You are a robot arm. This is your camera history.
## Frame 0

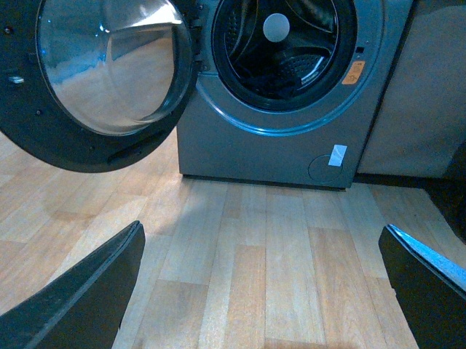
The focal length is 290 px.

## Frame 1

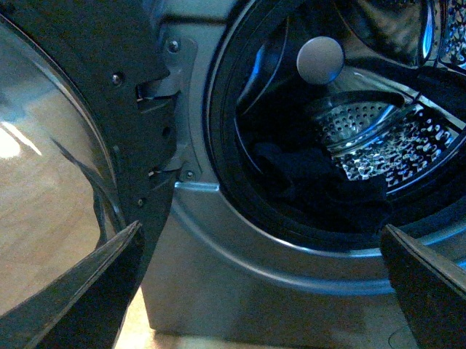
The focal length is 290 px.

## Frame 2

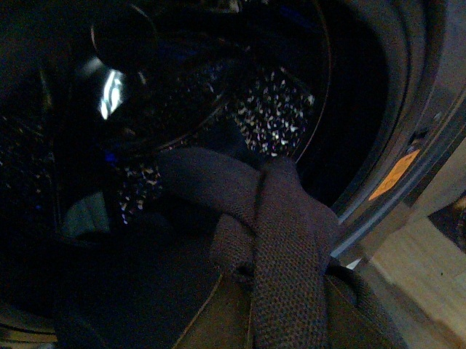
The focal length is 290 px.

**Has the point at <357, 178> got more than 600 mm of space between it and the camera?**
Nope.

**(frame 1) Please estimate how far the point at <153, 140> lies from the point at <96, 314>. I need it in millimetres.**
212 mm

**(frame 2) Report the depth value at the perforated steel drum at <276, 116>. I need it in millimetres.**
Somewhere near 579 mm.

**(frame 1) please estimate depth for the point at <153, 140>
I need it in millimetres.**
It's about 269 mm away.

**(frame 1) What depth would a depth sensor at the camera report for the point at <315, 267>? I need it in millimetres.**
403 mm from the camera.

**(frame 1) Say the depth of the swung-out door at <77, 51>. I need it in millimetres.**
I'd estimate 179 mm.

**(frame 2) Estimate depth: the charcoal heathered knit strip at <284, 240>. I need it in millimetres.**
It's roughly 75 mm from the lens.

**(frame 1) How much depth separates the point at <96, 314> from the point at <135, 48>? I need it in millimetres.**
Just about 150 mm.

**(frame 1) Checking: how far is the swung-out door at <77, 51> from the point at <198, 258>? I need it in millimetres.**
Best guess: 306 mm.

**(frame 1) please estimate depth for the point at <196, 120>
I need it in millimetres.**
Roughly 313 mm from the viewpoint.

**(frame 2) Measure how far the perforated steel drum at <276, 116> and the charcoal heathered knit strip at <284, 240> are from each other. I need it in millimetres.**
The distance is about 528 mm.

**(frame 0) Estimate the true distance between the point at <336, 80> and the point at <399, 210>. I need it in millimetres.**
My estimate is 501 mm.

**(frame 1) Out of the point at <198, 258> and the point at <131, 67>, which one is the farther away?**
The point at <198, 258> is the more distant one.

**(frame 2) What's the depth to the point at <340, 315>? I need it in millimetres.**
It's 63 mm away.

